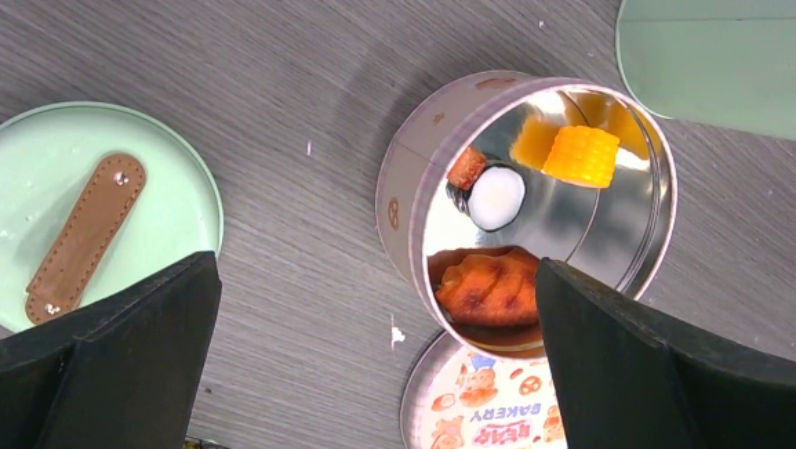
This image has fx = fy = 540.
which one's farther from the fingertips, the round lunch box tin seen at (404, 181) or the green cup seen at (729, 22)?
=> The green cup
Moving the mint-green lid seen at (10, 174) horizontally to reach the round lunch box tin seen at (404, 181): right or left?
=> Right
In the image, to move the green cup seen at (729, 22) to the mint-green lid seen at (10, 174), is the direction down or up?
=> Down
